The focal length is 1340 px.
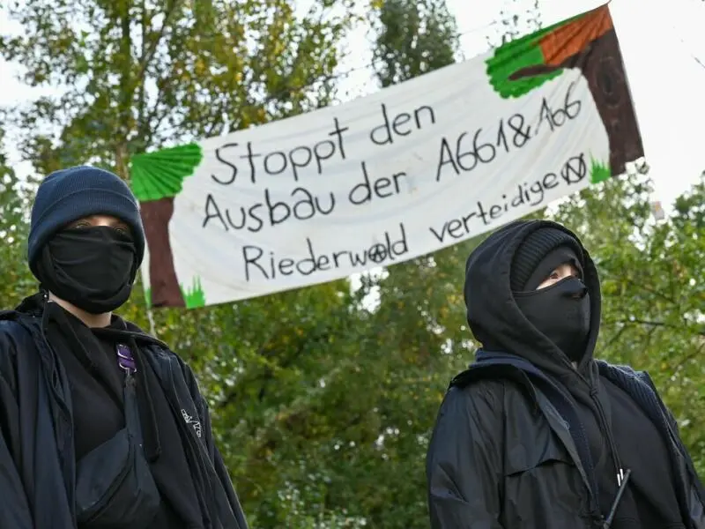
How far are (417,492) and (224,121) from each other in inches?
235

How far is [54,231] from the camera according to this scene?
3.51 metres

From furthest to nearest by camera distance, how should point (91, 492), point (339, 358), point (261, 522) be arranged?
point (339, 358) > point (261, 522) > point (91, 492)

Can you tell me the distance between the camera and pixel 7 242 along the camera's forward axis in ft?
33.5

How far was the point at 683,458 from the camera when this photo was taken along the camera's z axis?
3.65 meters

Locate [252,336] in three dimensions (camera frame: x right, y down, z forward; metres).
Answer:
(-1.14, 0.82, 15.34)

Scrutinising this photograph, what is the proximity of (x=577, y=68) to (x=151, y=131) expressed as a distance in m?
7.28

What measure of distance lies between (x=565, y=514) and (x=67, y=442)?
125 cm

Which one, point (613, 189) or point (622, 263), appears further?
point (613, 189)

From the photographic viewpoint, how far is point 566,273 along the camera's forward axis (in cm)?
374

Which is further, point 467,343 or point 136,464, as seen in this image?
point 467,343

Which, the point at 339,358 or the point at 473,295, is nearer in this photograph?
the point at 473,295

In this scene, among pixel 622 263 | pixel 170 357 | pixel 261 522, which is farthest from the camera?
pixel 261 522

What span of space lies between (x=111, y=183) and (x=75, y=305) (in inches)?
13.8

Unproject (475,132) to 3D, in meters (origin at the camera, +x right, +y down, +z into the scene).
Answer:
(0.65, -0.70, 7.09)

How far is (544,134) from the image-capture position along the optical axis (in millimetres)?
6973

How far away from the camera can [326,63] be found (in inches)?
559

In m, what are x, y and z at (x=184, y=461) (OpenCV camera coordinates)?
(-0.44, 0.52, 3.52)

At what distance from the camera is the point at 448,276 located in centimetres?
1809

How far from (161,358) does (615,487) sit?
4.22 ft

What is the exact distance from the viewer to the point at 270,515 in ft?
45.9

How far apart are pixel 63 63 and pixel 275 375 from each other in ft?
15.4

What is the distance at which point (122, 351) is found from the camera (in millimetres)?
3627
